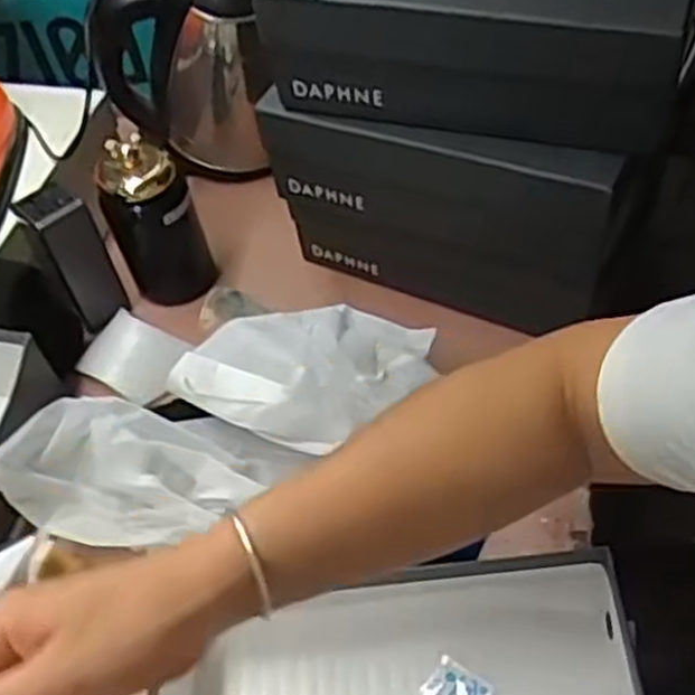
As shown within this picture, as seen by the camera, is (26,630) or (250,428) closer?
(26,630)

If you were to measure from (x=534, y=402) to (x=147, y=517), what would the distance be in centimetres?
35.1

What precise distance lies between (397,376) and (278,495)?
0.303m

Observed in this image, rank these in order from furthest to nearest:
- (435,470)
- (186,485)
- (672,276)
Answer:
(672,276)
(186,485)
(435,470)

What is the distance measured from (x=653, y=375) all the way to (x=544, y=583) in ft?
0.821

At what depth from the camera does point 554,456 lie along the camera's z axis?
0.431m

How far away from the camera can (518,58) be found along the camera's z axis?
0.612m

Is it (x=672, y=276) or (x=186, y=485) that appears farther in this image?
(x=672, y=276)

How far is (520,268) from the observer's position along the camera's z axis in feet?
2.378

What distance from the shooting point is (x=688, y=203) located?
3.129 feet

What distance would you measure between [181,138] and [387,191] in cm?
32.0

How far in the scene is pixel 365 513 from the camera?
1.328 ft

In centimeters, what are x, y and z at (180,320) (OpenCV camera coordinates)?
(-15.3, -2.4, 83.1)

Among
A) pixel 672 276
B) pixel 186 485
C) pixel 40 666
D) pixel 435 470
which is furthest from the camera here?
pixel 672 276

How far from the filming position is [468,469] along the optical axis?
421 mm

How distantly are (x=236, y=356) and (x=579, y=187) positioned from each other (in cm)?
28.7

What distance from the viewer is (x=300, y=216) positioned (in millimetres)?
830

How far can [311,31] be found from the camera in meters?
0.664

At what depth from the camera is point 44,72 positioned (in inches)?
41.95

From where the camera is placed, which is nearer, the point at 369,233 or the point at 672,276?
the point at 369,233

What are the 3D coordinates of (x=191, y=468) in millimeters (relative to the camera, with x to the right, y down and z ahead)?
(-118, 92, 673)

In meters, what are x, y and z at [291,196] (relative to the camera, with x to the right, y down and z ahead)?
(-0.049, -0.132, 0.801)

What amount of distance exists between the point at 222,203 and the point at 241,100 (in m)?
0.106
